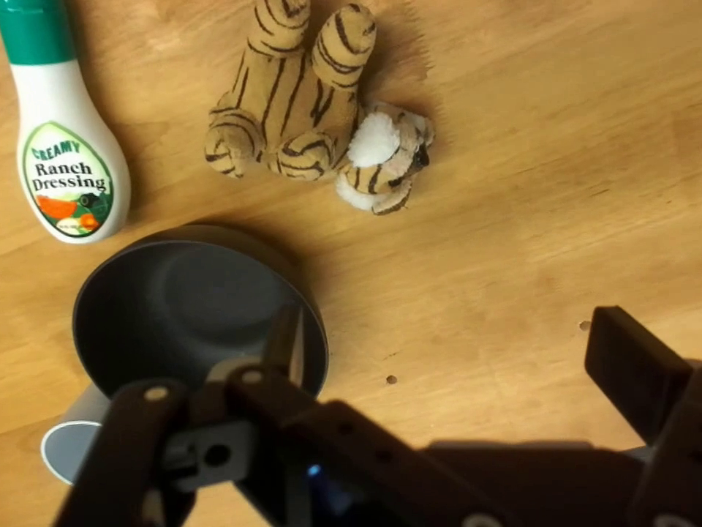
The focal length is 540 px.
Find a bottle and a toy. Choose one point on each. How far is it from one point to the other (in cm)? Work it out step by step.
Bottle: at (69, 156), depth ≈ 32.1 cm
Toy: at (294, 123), depth ≈ 29.2 cm
Offset across the image ≈ 13.7 cm
Depth offset = 32.1 − 29.2 = 2.9 cm
Straight-line distance = √(offset across the image² + depth offset²) = √(13.7² + 2.9²) = 14.0 cm
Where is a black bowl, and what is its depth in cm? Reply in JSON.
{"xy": [180, 301], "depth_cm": 41.5}
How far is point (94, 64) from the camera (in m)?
0.333
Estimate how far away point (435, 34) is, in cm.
31.6
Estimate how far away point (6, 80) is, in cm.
34.0
